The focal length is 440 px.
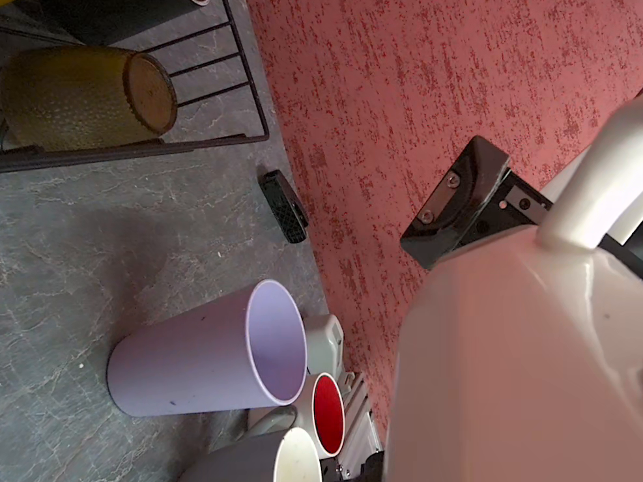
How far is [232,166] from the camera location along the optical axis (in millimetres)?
603

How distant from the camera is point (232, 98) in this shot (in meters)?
0.649

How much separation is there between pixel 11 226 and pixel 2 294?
0.142 feet

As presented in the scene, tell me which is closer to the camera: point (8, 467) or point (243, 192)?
point (8, 467)

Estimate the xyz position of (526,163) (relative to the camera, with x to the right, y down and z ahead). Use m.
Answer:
(0.353, -0.125, 0.706)

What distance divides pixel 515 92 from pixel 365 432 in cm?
61.7

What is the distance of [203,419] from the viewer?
438 mm

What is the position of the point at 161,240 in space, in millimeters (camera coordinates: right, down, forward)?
(-147, -1, 449)

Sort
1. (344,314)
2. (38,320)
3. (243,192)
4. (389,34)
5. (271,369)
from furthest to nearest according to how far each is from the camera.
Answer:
(344,314), (389,34), (243,192), (271,369), (38,320)

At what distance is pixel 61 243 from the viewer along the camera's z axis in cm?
35.3

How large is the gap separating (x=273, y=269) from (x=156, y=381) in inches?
12.12

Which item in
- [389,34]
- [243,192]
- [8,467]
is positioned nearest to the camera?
[8,467]

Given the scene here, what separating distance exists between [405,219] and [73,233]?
54.1cm

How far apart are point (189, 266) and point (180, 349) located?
0.522ft

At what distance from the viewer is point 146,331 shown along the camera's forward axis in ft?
1.184

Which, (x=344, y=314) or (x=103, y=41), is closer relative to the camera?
(x=103, y=41)

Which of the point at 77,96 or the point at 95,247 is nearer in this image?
the point at 77,96

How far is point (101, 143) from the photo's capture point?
0.315m

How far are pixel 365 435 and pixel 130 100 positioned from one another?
672 mm

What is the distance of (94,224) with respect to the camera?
38.4cm

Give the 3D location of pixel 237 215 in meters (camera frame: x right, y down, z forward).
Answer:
(-0.100, -0.030, 0.581)

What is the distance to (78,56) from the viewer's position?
0.302 m

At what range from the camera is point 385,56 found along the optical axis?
0.767m
